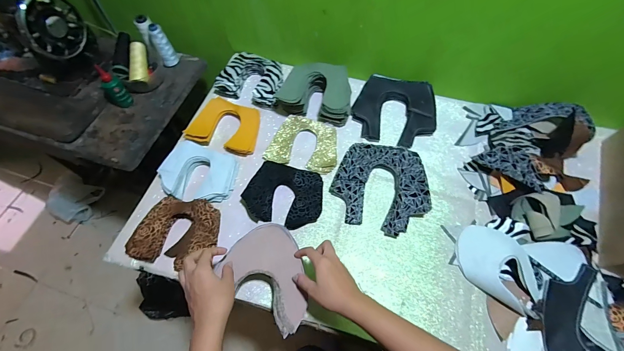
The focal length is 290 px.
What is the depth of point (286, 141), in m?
0.671
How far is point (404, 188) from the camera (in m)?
0.588
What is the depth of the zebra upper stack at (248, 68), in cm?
75.0
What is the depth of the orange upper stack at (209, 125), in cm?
68.2
